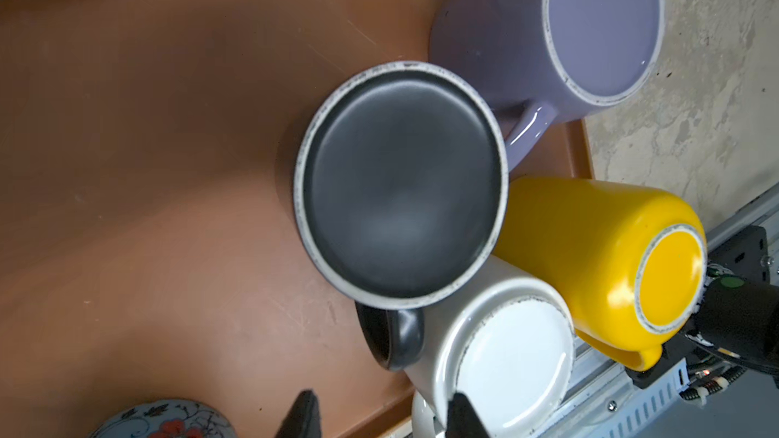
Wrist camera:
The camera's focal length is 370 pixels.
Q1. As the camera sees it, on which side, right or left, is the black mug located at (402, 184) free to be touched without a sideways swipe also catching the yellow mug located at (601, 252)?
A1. left

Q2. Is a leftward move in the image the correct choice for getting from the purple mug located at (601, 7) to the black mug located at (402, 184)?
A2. yes

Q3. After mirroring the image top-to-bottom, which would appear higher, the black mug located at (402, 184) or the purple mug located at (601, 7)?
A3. the black mug

